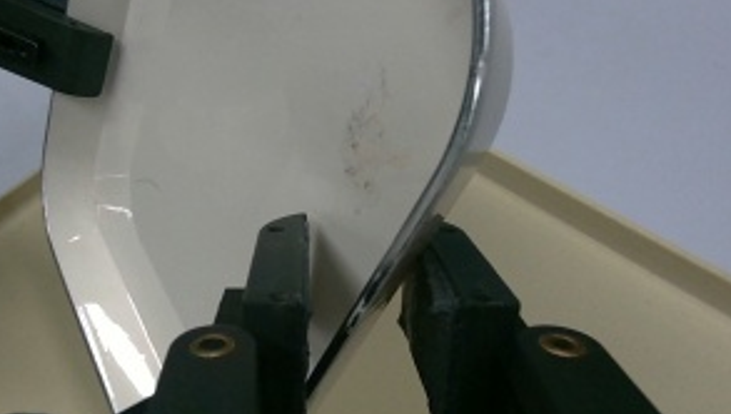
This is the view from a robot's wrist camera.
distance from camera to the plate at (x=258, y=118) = 12.9 centimeters
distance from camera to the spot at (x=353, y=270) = 9.6 centimeters
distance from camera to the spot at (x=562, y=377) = 6.5 centimeters
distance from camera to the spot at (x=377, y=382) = 20.7 centimeters
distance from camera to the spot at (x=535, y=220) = 24.2 centimeters
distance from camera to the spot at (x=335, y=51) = 10.5 centimeters
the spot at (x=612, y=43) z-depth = 30.7 centimeters
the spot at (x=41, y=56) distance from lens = 16.3 centimeters
